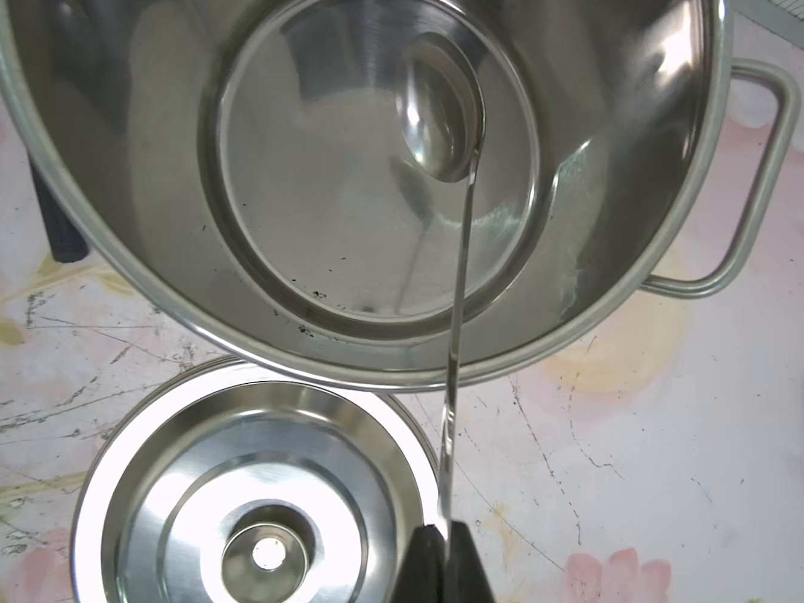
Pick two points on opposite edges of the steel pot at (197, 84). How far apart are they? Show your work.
Actual size ≈ 26.2 cm
Edges: (43, 175), (776, 175)
Size in the image = 776 - 43 = 733 px
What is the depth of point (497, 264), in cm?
32.0
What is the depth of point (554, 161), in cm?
31.1
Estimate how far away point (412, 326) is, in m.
0.312
